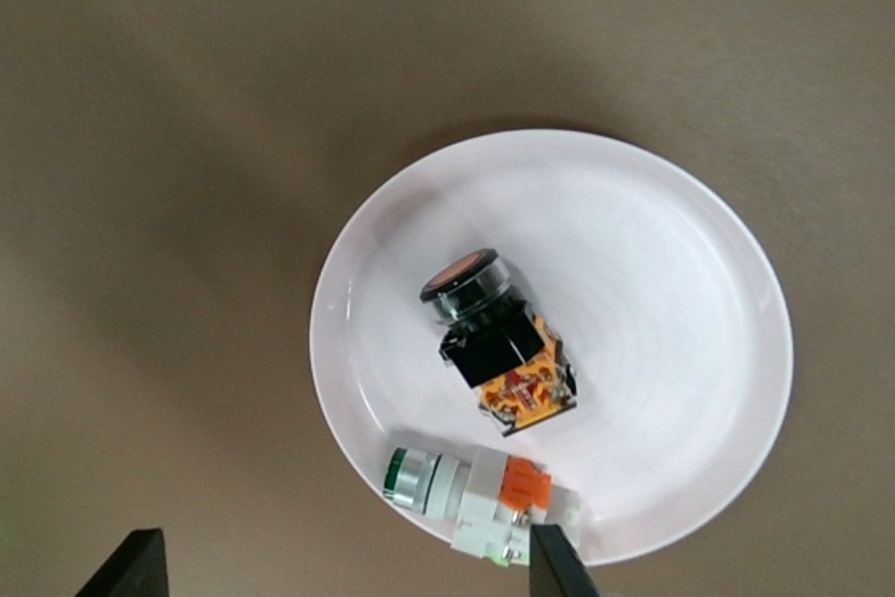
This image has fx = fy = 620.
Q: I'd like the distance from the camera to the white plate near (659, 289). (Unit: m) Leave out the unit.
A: 0.234
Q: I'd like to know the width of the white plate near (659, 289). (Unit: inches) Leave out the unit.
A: 7.2
